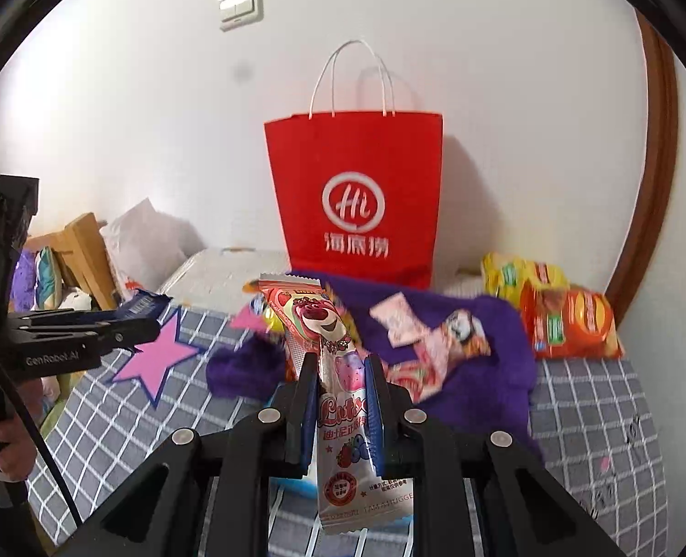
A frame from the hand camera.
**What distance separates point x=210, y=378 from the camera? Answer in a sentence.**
Point x=210, y=378 sits about 0.30 m away.

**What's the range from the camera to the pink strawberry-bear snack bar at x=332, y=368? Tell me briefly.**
Approximately 0.11 m.

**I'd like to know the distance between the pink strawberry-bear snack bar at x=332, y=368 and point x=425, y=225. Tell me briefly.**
Close to 0.29 m.

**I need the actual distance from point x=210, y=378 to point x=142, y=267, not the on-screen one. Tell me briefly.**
Looks like 0.39 m.

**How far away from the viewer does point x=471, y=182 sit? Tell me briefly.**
Depth: 0.42 m.

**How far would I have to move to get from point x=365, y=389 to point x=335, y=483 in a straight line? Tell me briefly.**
Estimated: 0.04 m.

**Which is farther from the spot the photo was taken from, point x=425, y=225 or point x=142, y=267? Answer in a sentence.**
Point x=142, y=267 is more distant.

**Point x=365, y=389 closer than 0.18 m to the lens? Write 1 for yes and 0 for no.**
1

